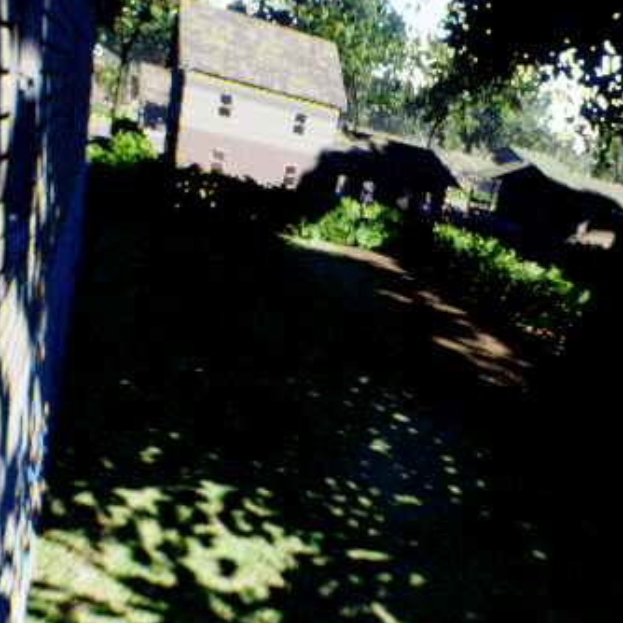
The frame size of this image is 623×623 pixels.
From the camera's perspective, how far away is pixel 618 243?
12307mm

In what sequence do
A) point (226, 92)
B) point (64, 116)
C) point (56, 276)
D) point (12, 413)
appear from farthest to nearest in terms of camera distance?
point (226, 92) → point (56, 276) → point (64, 116) → point (12, 413)

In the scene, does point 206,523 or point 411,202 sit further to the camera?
point 411,202

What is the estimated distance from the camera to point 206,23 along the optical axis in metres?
41.5

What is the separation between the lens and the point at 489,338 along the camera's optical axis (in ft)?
66.0

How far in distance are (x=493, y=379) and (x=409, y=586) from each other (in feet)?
31.0

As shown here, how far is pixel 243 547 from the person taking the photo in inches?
315

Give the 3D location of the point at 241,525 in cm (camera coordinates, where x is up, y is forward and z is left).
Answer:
(-303, 844, 95)

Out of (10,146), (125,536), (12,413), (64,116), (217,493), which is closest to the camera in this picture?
(10,146)

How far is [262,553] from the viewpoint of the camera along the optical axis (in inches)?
313

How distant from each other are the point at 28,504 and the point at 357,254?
25.0 meters

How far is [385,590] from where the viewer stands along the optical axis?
762 centimetres

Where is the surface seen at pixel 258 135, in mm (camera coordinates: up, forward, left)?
(11727, 41284, 3302)

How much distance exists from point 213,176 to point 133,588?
23889 millimetres

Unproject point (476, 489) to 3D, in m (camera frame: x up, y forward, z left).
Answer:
(-3.24, 10.43, -3.03)

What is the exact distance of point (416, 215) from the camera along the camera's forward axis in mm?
31414

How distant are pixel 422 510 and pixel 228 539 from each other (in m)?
3.27

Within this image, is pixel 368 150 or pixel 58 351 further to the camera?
pixel 368 150

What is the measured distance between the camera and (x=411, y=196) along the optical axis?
45864 mm

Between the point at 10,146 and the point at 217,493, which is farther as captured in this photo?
the point at 217,493

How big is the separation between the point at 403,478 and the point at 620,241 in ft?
22.8

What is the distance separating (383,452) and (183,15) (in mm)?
38217

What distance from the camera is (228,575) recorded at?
7.46 m
